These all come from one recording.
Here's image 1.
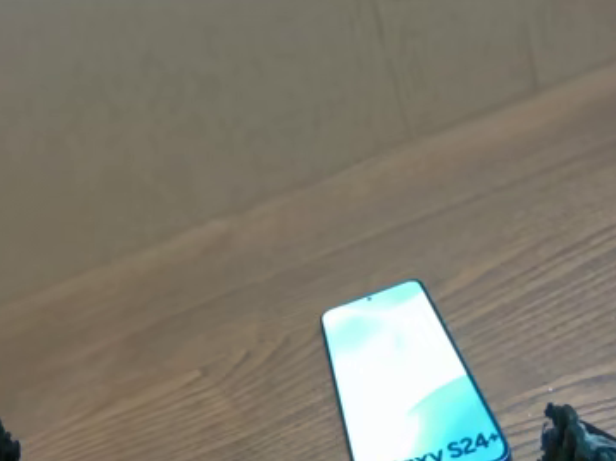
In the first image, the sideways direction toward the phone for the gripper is right.
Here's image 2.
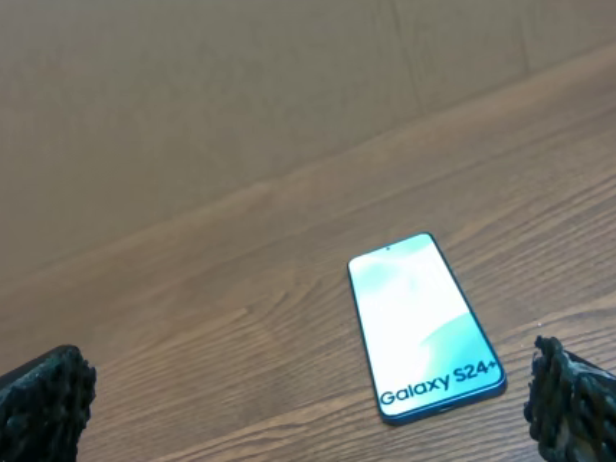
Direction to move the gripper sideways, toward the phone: right.
